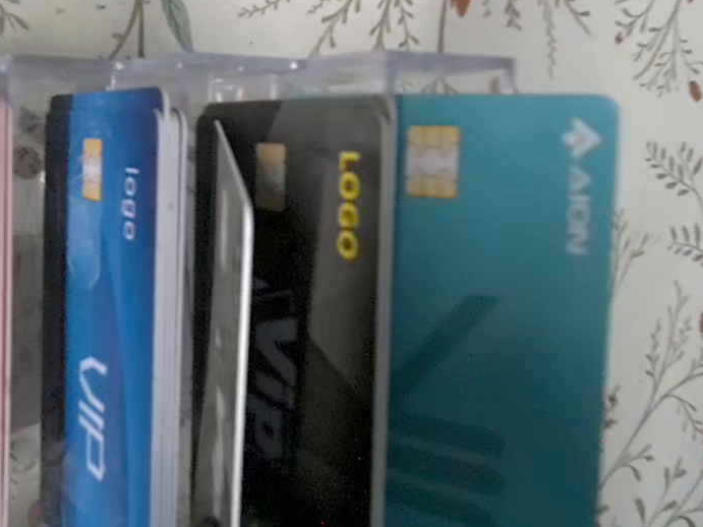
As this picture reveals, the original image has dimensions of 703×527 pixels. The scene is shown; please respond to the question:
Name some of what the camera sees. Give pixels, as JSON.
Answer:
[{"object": "dark card", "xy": [234, 310]}]

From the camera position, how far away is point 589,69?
0.850 ft

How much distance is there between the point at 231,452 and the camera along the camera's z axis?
0.099 meters

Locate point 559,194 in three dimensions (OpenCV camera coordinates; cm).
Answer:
(3.1, -1.1, 11.3)

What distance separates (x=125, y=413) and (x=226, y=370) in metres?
0.028

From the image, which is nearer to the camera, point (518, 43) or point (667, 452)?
point (518, 43)

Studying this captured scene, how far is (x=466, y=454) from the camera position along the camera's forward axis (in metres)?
0.122

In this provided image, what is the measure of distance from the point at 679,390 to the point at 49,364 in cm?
25.8

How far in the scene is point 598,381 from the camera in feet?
0.379

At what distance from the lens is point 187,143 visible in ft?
0.349

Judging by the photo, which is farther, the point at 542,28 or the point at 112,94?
the point at 542,28

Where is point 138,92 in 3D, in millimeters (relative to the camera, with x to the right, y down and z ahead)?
(-36, -27, 109)

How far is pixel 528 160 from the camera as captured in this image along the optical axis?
11.3 cm

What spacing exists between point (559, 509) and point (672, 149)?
8.16 inches

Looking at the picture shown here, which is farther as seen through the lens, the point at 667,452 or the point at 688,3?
the point at 667,452

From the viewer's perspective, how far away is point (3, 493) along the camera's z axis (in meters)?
0.121

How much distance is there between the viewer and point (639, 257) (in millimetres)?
287

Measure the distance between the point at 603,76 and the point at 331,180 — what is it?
18.7 cm
